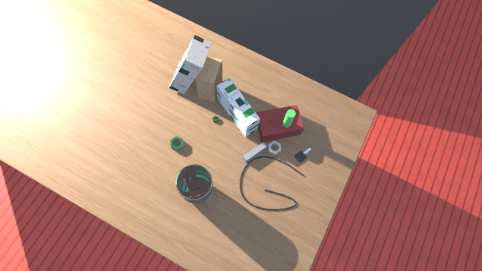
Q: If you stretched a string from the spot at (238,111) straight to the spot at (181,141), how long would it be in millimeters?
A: 170 millimetres
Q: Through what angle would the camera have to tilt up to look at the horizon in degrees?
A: 71 degrees
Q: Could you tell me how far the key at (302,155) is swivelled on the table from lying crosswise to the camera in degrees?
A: 38 degrees
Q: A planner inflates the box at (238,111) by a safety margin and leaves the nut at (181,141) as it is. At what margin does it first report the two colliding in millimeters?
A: 141 millimetres
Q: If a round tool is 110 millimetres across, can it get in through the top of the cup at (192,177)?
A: No
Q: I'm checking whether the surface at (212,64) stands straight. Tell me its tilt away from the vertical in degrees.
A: 90 degrees
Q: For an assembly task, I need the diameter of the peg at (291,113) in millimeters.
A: 21 millimetres
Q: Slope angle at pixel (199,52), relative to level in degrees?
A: 20 degrees
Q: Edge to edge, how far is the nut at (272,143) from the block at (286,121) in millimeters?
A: 7 millimetres
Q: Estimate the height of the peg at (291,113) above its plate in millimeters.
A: 68 millimetres
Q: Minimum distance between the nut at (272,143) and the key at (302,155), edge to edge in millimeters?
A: 38 millimetres
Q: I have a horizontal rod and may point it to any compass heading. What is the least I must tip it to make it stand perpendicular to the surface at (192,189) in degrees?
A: 90 degrees
